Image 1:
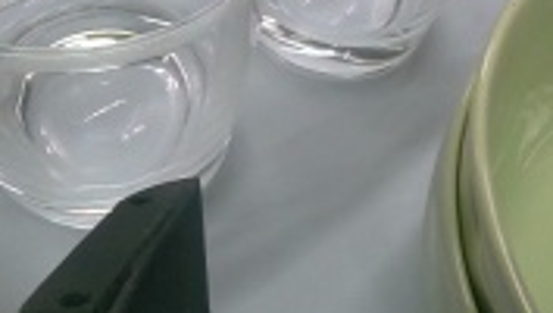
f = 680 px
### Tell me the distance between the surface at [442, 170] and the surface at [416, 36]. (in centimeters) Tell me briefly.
Approximately 8.6 centimeters.

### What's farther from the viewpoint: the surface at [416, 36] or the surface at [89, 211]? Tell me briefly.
My answer is the surface at [416, 36].

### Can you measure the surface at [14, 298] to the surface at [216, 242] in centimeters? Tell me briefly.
My estimate is 4.9 centimeters.

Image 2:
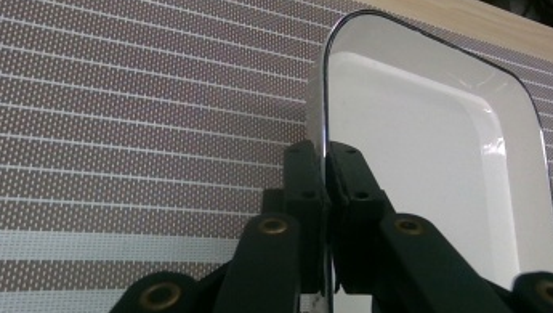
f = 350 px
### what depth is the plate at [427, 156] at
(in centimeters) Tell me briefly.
Close to 19.9 centimeters.

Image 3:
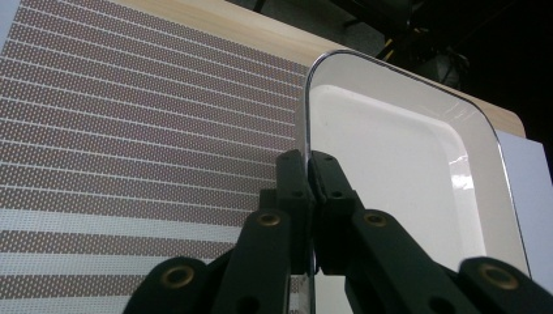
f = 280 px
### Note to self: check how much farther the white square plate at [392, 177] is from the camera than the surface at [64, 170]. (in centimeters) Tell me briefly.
My estimate is 2.8 centimeters.

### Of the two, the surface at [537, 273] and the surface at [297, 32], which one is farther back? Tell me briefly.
The farther one is the surface at [537, 273].

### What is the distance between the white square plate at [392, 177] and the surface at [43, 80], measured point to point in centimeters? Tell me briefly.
I'd say 23.7 centimeters.

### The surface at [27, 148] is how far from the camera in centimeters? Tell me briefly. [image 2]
About 14.5 centimeters from the camera.

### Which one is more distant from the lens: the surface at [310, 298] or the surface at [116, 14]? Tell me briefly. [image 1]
I think the surface at [116, 14].

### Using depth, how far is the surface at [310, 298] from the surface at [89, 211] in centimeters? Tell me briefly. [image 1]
About 5.8 centimeters apart.

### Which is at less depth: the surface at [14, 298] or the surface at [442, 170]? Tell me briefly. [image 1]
Going with the surface at [442, 170].

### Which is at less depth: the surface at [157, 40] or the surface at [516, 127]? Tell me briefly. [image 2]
The surface at [157, 40] is the nearer one.

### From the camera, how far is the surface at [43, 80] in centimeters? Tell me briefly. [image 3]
Maybe 17.6 centimeters.

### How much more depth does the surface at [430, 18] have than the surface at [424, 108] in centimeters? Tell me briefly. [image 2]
My estimate is 6.3 centimeters.

